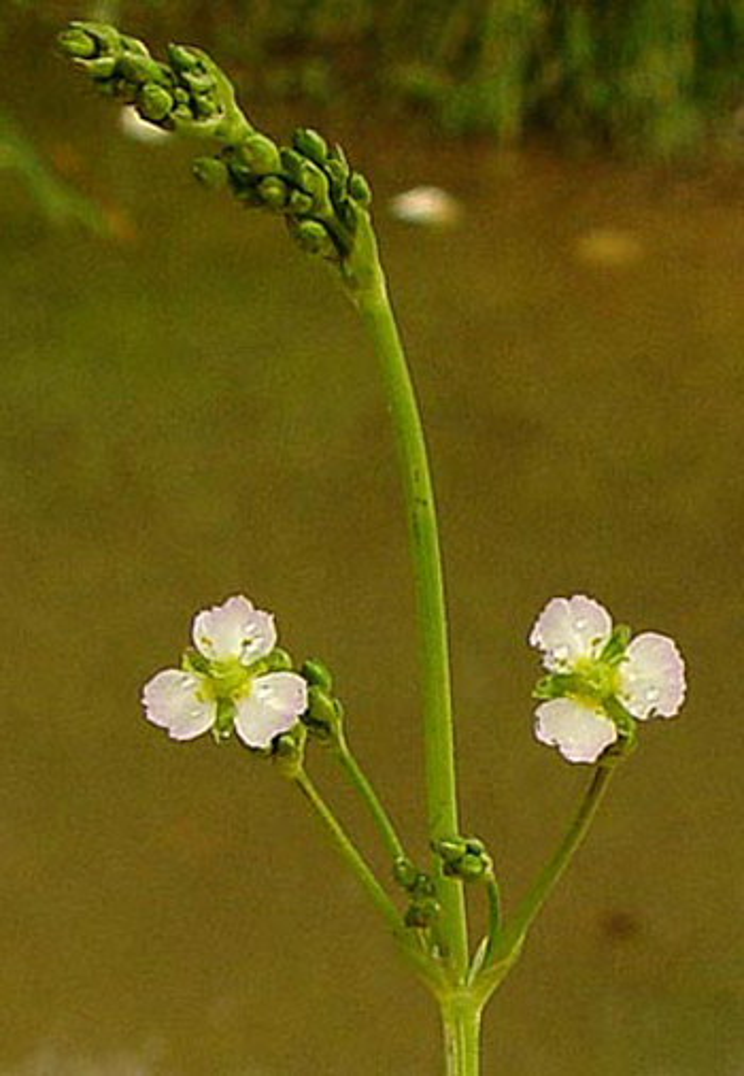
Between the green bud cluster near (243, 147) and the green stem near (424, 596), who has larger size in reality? The green stem.
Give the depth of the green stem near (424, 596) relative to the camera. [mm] 209 mm.
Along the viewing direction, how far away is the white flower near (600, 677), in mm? 210 mm.
